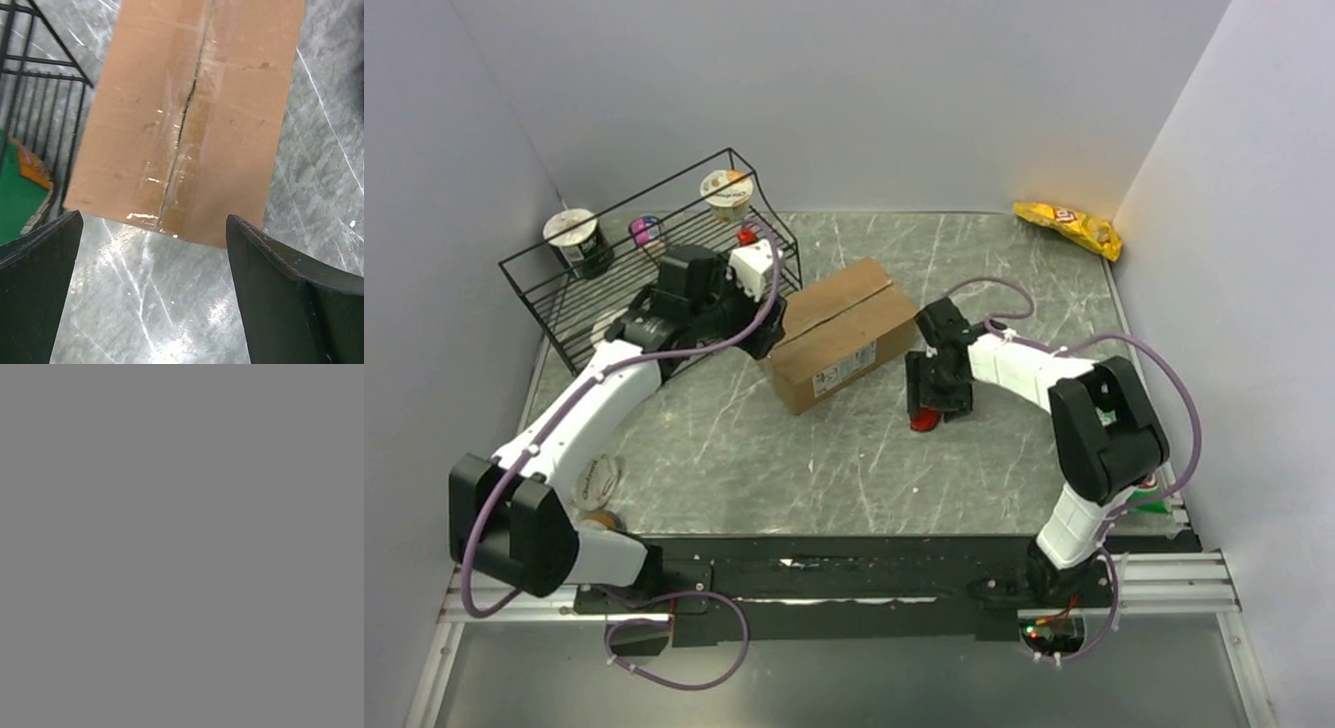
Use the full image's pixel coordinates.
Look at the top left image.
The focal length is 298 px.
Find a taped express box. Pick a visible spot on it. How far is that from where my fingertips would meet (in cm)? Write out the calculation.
Where the fingertips would meet: pixel (152, 219), depth ≈ 14.9 cm
Taped express box: pixel (195, 114), depth ≈ 25.1 cm
Forward = object depth - fingertip depth = 25.1 - 14.9 = 10.2 cm
Right of the fingertips ≈ 3.3 cm
Down from the fingertips ≈ -7.7 cm
Straight-line distance = sqrt(forward^2 + right^2 + down^2) = sqrt(10.2^2 + 3.3^2 + (-7.7)^2) = 13.2 cm
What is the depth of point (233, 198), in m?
0.240
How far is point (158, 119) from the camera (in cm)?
25.1
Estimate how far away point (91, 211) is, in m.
0.244
